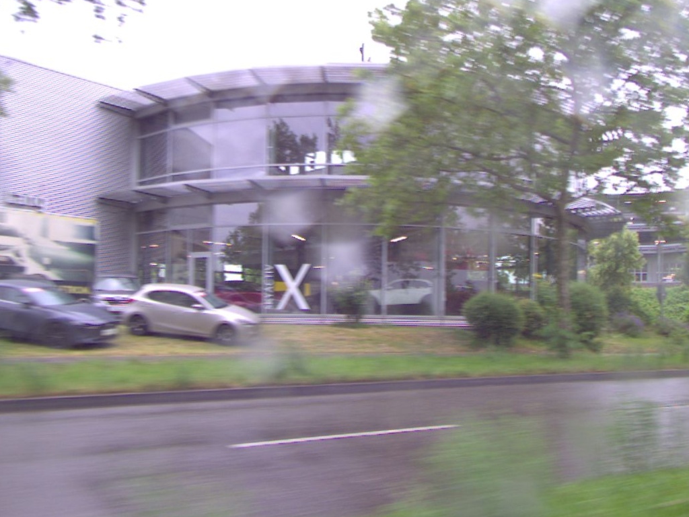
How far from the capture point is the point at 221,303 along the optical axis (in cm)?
1877

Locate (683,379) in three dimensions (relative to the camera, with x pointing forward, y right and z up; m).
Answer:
(13.90, 7.06, -2.43)

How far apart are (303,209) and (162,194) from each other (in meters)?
6.37

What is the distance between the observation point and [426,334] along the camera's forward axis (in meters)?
21.5

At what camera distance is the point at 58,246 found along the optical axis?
26572mm

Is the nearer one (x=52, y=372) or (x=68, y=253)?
(x=52, y=372)

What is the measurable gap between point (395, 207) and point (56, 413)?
979 cm

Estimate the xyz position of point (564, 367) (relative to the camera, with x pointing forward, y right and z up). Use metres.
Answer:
(13.93, 4.62, -2.22)

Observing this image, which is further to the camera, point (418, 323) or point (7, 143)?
point (7, 143)

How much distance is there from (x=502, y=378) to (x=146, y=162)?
21.6m

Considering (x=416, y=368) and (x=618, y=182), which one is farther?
(x=618, y=182)

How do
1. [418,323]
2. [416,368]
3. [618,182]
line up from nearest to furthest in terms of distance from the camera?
[416,368]
[618,182]
[418,323]

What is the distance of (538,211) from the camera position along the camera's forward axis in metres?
28.6

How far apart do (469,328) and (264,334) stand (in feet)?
23.3

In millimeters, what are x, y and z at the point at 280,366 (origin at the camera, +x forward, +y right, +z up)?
(10895, -1074, -1724)

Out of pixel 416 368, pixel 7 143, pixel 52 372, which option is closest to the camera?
pixel 52 372

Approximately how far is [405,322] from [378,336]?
8.52 feet

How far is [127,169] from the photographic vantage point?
29.2 m

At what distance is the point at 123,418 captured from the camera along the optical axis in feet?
26.1

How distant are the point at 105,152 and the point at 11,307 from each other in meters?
13.6

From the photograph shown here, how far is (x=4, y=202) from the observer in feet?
82.5

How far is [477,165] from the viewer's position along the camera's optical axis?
18.0 m

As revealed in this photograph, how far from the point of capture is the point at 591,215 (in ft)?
104
